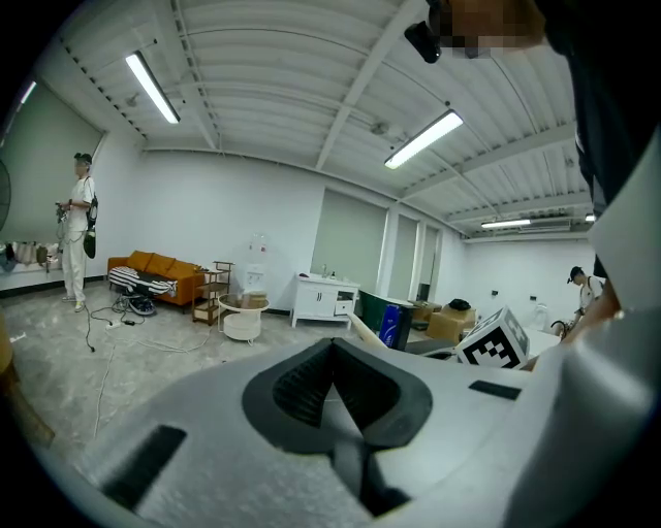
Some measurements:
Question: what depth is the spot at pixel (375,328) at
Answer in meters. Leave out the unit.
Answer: 2.70

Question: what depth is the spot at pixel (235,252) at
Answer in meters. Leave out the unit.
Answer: 2.50

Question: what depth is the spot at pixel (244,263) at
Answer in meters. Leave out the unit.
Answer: 2.55

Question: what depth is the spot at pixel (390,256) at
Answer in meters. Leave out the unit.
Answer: 3.45

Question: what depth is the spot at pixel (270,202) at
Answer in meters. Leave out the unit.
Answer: 2.66

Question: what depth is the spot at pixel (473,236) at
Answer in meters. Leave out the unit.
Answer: 3.99

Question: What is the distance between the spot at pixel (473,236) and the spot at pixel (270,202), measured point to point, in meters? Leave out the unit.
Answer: 5.89

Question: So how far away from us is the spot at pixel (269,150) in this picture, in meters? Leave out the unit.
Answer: 2.40

